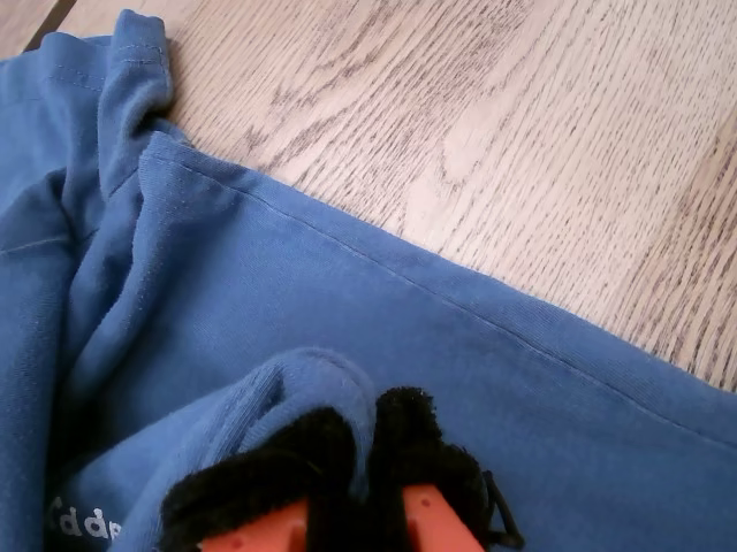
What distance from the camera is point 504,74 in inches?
5.36

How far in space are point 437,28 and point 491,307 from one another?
105 mm

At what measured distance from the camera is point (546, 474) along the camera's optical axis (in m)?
0.11

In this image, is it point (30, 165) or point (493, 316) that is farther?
point (30, 165)

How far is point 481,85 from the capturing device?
0.452 feet

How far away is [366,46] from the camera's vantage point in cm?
15.2

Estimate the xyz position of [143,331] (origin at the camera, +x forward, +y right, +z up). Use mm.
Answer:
(145, -71, -21)

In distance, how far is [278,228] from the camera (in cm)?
14.4

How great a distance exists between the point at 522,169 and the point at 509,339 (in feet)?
0.19

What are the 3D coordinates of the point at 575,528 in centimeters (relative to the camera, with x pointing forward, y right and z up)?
(10.5, 6.5, -6.9)

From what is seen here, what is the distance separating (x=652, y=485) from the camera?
10.2 cm

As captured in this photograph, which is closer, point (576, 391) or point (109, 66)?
point (576, 391)

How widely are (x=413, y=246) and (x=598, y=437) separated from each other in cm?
7.6

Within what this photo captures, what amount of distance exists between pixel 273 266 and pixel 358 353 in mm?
44

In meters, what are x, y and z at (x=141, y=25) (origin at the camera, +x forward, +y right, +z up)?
(0.163, -0.081, 0.104)

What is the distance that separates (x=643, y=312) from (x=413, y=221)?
73 millimetres

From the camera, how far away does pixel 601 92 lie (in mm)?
127

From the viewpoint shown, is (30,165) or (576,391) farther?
(30,165)

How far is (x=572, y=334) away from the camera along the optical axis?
11.4 cm

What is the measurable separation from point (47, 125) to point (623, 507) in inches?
9.84

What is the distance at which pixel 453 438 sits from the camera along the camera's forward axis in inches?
4.60
